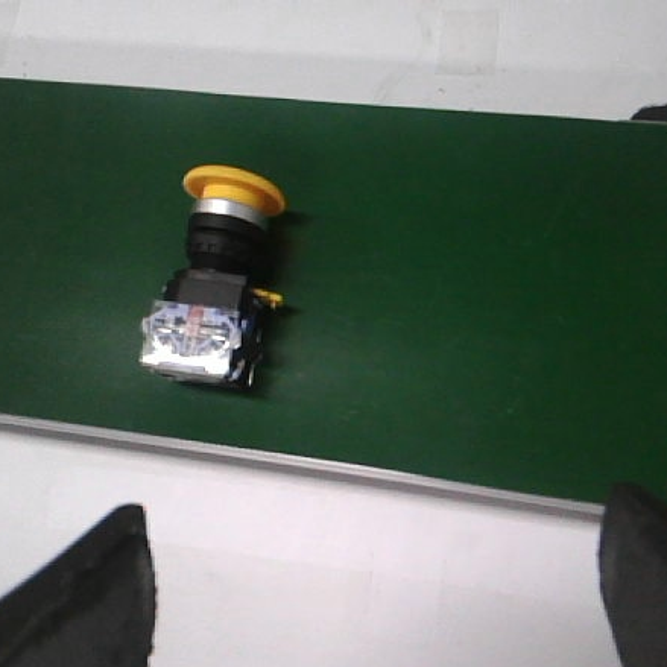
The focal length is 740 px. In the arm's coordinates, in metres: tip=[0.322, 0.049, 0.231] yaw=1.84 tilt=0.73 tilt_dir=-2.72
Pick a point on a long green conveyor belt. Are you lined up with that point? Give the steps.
Long green conveyor belt: at (558, 307)
Going straight down, the gripper lands at: (452, 598)
Gap right in the picture: about 0.049 m
Gap up in the picture: about 0.095 m
Picture right, in the arm's axes = (cos(yaw), sin(yaw)) = (cos(1.84), sin(1.84)) = (-0.266, 0.964)
Picture up, in the arm's axes = (-sin(yaw), cos(yaw)) = (-0.964, -0.266)
Move = gap right * picture right + gap up * picture up = 0.049 * (-0.266, 0.964) + 0.095 * (-0.964, -0.266) = (-0.105, 0.022) m
New position = tip + move = (0.322, 0.049) + (-0.105, 0.022) = (0.217, 0.071) m
Length of the move = sqrt((-0.105)^2 + 0.022^2) = 0.107 m
Lined up (within 0.02 m)? 0.107 >= 0.02, so no
